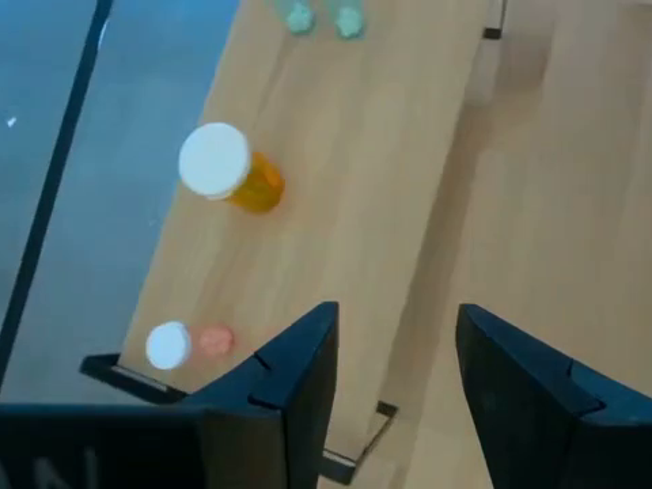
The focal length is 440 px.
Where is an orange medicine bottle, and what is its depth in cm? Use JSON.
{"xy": [227, 171], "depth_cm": 26.4}
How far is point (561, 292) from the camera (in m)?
0.403
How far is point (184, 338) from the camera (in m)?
0.263
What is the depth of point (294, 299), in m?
0.309
